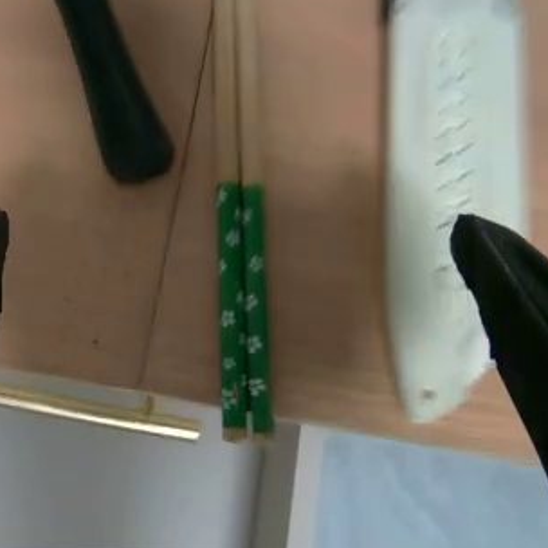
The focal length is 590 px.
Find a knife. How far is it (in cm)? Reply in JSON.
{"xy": [455, 173], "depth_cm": 20.1}
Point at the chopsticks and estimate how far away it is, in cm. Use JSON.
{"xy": [240, 309], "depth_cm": 18.8}
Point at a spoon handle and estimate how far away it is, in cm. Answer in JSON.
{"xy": [100, 56], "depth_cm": 19.7}
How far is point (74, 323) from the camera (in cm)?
19.4
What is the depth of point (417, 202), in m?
0.20
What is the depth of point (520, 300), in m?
0.10
